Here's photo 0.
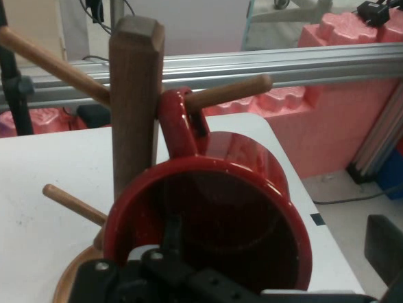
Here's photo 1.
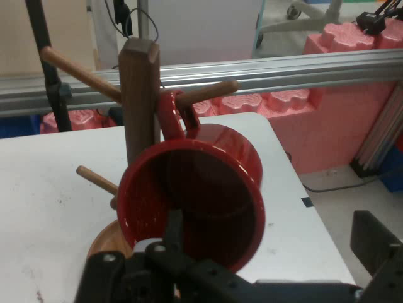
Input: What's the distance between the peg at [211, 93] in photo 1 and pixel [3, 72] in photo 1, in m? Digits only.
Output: 0.757
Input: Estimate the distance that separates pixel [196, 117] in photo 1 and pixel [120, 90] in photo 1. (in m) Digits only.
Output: 0.063
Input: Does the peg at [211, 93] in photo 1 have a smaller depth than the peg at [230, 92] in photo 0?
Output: No
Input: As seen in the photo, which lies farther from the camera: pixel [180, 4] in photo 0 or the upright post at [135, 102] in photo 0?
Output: pixel [180, 4] in photo 0
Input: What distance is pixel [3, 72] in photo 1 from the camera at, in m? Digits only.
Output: 0.852
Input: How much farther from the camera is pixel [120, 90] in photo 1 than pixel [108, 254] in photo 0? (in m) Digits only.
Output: 0.072
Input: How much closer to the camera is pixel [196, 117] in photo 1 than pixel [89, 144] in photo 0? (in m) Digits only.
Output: 0.272
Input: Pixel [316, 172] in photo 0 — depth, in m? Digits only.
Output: 1.364
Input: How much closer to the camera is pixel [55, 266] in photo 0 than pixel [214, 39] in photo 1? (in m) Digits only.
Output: 0.622
